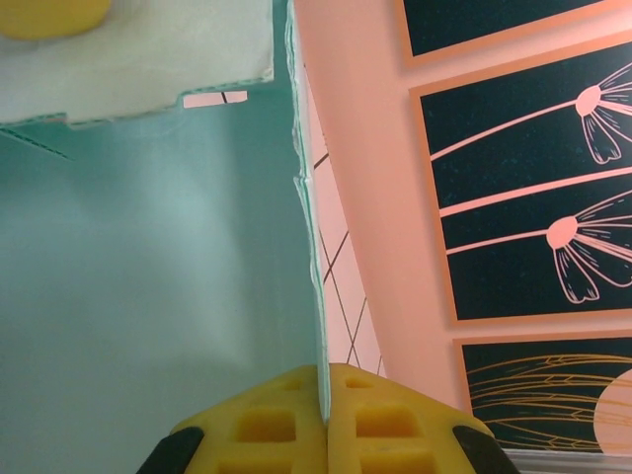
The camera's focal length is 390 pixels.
- the depth at the spot at pixel (120, 209)? A rough figure will do.
- about 10 cm
- Pick the farther one: the spot at pixel (252, 59) or the spot at pixel (89, 335).
- the spot at pixel (89, 335)
- From where this photo was taken, how far away is the upright teal panel at (148, 247)? A rough figure will do.
- about 10 cm
- Guess how far the spot at pixel (413, 98) is from the lens. A rough figure will do.
- about 45 cm
- Compute the depth of the spot at pixel (343, 398) in camera coordinates. A rough figure will do.
- about 7 cm
- Tell me the distance from the camera to the spot at pixel (385, 93). A rough figure will do.
- about 45 cm
- Estimate the distance from the camera to the spot at pixel (44, 290). A rough figure will do.
- about 10 cm
